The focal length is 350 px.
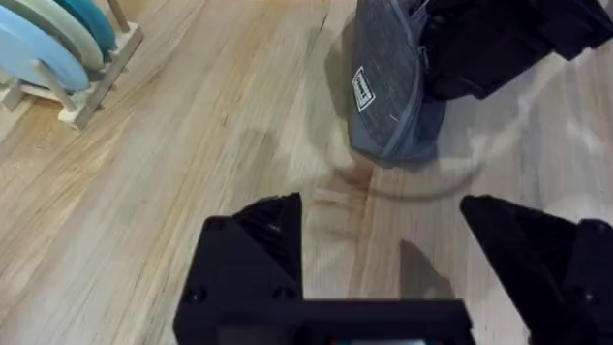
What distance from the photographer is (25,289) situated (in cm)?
25.1

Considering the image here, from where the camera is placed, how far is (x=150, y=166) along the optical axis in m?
0.30

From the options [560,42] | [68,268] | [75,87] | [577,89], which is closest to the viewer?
[560,42]

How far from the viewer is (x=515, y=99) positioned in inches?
15.05

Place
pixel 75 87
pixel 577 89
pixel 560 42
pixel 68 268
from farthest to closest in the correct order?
1. pixel 577 89
2. pixel 75 87
3. pixel 68 268
4. pixel 560 42

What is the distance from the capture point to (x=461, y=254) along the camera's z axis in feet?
0.97

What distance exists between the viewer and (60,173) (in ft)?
0.96

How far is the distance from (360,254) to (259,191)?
10.0cm

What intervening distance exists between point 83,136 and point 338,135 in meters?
0.23

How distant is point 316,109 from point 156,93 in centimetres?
15.6

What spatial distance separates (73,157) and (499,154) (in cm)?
39.2

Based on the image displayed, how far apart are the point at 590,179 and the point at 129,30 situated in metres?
0.48

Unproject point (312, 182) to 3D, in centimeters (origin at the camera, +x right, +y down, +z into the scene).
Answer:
(0.5, 0.9, 31.3)

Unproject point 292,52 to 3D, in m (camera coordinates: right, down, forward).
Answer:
(-0.015, -0.129, 0.382)

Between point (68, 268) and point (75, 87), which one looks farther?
point (75, 87)

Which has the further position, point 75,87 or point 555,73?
point 555,73

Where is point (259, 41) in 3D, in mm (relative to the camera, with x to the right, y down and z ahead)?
(-52, -143, 385)

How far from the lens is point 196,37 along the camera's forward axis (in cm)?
38.0

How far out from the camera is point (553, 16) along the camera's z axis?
0.611 feet

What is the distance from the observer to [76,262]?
0.26 meters

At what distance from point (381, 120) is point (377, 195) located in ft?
0.21

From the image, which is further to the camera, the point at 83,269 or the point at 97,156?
the point at 97,156

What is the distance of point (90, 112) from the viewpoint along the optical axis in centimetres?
32.0
